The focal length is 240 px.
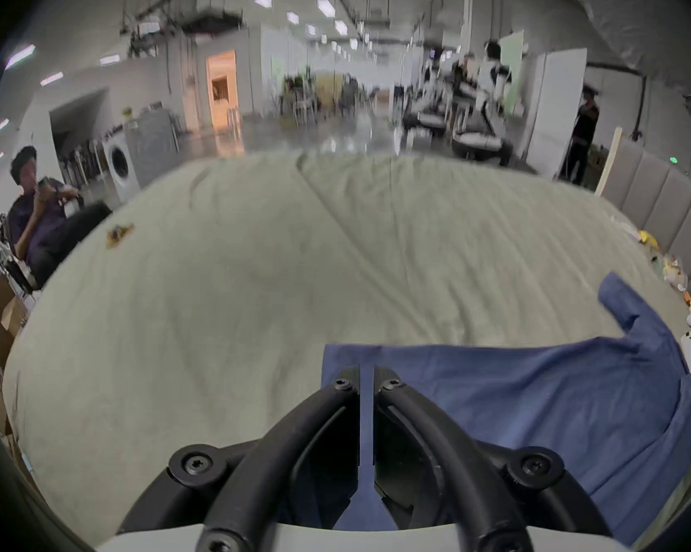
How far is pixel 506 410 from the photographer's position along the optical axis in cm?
16.1

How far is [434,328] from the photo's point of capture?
0.772 ft

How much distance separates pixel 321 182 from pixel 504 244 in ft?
1.349

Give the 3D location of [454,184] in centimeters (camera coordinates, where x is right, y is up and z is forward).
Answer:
(27.8, 23.5, 53.3)

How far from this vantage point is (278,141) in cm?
319.3

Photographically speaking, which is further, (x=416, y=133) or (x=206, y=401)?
(x=416, y=133)

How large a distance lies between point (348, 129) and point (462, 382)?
437.0cm

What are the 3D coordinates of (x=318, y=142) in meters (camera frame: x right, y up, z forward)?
(-0.408, 1.887, 3.005)

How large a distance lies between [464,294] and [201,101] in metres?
7.929

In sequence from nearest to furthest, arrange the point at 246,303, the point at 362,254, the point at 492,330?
the point at 492,330 < the point at 246,303 < the point at 362,254

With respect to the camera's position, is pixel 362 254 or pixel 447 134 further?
pixel 447 134

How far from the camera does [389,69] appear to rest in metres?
4.497

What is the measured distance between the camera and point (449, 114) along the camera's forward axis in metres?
3.092

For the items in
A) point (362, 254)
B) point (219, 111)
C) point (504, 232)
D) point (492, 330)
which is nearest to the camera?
point (492, 330)

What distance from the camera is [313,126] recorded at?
13.130ft

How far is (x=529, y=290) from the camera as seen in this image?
0.873ft

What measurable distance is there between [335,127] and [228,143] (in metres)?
2.004

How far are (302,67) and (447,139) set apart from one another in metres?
4.770

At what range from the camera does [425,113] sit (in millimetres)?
3052

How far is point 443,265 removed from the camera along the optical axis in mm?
307

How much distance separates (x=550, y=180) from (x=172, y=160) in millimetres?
2924

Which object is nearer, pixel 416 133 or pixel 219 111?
pixel 416 133

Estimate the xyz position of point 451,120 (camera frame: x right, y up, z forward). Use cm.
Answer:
(174.1, 262.1, 313.5)
